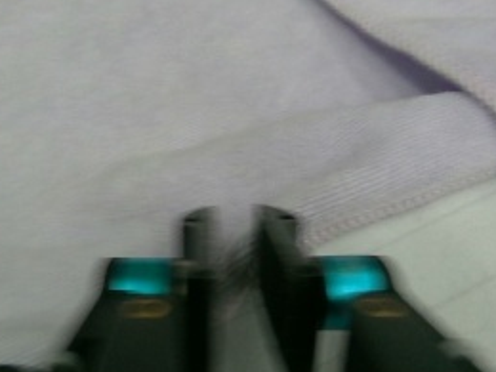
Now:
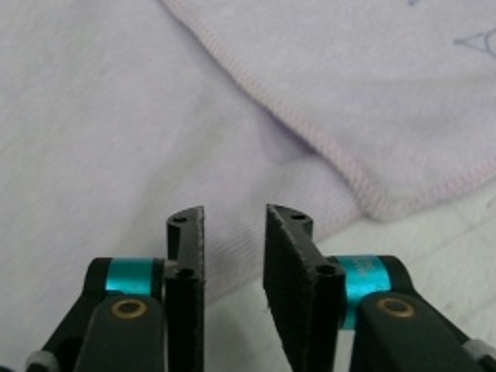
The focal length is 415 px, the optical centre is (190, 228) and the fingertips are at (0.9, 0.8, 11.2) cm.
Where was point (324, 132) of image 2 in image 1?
[484, 75]
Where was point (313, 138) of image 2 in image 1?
[470, 82]
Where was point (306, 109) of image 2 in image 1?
[456, 51]
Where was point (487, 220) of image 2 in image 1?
out of view
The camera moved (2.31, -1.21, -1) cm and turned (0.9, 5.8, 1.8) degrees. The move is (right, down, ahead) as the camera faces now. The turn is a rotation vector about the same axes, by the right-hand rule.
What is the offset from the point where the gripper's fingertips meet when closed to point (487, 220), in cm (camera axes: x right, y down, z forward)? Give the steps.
Match in image 1: out of view, so can't triangulate
Estimated depth ≈ 13.1 cm
Right of the camera = (x - centre x) · depth / focal length = (487 - 190) · 13.1 / 415 = 9.4 cm
Down from the camera = (y - centre y) · depth / focal length = (220 - 228) · 13.1 / 415 = -0.3 cm
From the fingertips = (right, down, depth) - fingertips = (9.4, -0.3, 13.1) - (0.9, 0.8, 11.2) = (8.5, -1.1, 1.9) cm
Between the fingers? no
